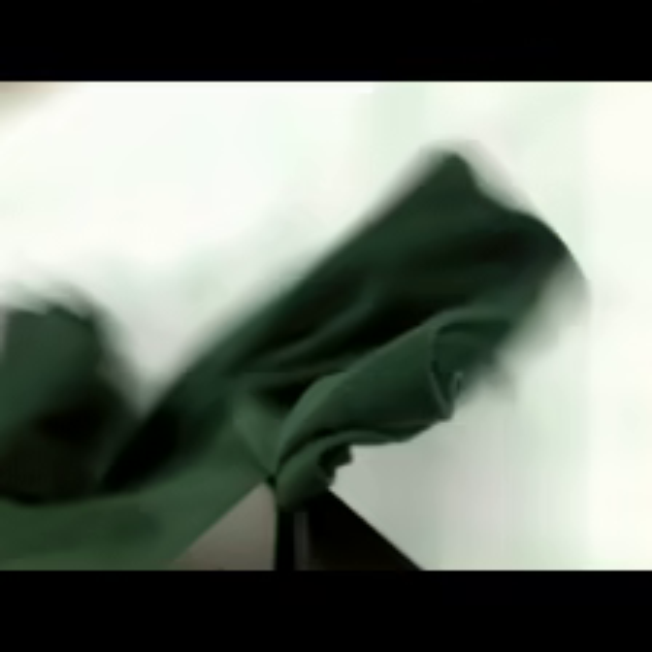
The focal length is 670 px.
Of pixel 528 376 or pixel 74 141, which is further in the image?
pixel 74 141

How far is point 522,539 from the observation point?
14.00 inches

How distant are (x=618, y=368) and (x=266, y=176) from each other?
0.229m

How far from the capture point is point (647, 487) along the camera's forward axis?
12.50 inches

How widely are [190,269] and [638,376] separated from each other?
0.936ft

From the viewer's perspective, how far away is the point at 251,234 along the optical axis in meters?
0.428

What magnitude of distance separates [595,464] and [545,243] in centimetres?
11.1

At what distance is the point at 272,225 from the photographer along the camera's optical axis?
41.8 cm

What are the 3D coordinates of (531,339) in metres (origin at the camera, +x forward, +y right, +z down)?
(0.340, 0.126, -0.012)

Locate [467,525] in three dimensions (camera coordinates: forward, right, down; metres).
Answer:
(0.372, 0.103, 0.091)

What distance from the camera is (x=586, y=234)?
0.314 meters

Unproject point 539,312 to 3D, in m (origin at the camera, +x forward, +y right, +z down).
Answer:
(0.335, 0.129, -0.025)

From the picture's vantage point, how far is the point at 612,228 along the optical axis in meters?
0.306

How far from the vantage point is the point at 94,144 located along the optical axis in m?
0.504

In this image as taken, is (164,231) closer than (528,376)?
No

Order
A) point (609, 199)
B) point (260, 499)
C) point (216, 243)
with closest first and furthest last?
point (260, 499), point (609, 199), point (216, 243)

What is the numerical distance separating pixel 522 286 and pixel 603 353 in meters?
0.049

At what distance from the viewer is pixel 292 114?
405 mm

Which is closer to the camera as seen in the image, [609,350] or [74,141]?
[609,350]

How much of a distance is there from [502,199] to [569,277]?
0.167 ft

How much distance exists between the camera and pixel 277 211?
0.413 m

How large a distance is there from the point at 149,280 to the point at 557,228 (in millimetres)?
285

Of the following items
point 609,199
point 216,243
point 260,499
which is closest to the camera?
point 260,499
